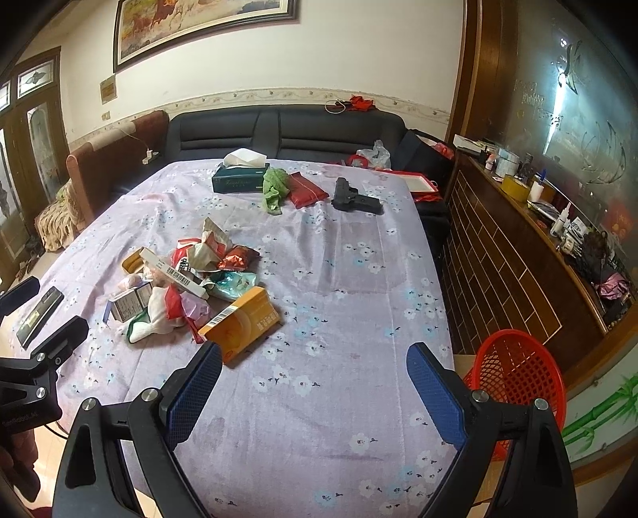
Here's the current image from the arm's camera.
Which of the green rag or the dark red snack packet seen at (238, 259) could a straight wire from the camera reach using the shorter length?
the dark red snack packet
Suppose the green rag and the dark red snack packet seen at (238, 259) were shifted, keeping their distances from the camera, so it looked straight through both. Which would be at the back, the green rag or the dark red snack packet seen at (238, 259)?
the green rag
